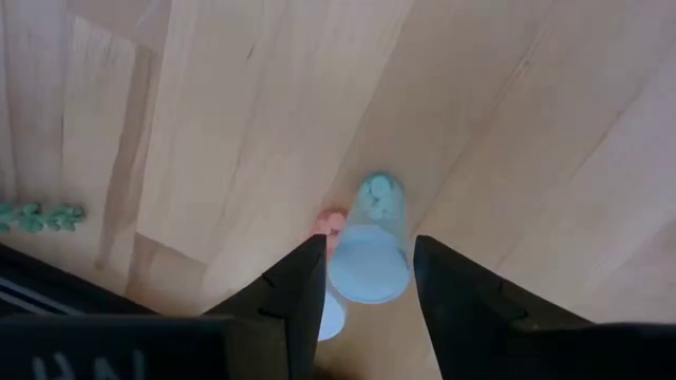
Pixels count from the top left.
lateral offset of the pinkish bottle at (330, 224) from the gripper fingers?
left: 1.6 cm
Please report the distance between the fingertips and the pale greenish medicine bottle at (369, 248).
0.4 cm
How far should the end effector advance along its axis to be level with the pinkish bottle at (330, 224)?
6.1 cm
